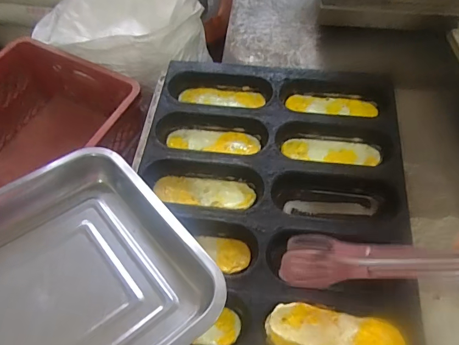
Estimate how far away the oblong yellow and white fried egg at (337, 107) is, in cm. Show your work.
Opposite edges: (285, 102), (377, 108)
True size ≈ 16.4 cm
Size in pixels = sqrt((377 - 285)^2 + (108 - 102)^2) = 92 px
Focal length ≈ 370 px
Distance = focal length * true size / size in pixels = 370 * 16.4 / 92 = 66.0 cm
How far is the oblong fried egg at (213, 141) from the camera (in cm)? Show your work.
Opposite edges: (167, 137), (260, 145)
True size ≈ 16.0 cm
Size in pixels = sqrt((260 - 167)^2 + (145 - 137)^2) = 93 px
Distance = focal length * true size / size in pixels = 370 * 16.0 / 93 = 63.7 cm
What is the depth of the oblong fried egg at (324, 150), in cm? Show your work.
Opposite edges: (281, 147), (380, 155)
True size ≈ 16.4 cm
Size in pixels = sqrt((380 - 281)^2 + (155 - 147)^2) = 99 px
Distance = focal length * true size / size in pixels = 370 * 16.4 / 99 = 61.3 cm
